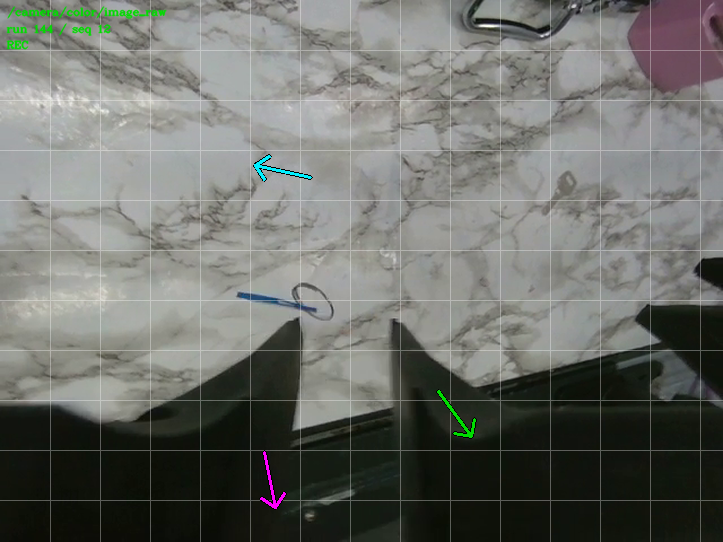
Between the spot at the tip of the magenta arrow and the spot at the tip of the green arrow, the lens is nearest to the spot at the tip of the green arrow.
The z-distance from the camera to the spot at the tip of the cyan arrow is 34 centimetres.
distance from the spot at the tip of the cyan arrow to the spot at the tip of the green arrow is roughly 32 centimetres
